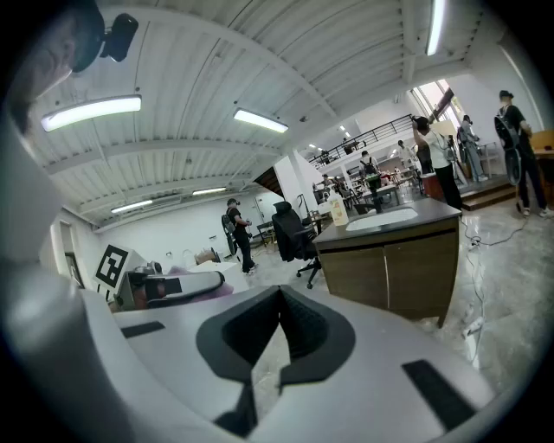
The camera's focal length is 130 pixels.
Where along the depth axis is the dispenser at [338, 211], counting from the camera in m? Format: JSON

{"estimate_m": 0.92}

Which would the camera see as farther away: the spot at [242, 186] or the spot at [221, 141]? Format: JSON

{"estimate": "spot at [242, 186]"}

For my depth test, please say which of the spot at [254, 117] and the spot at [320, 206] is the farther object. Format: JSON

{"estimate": "spot at [320, 206]"}

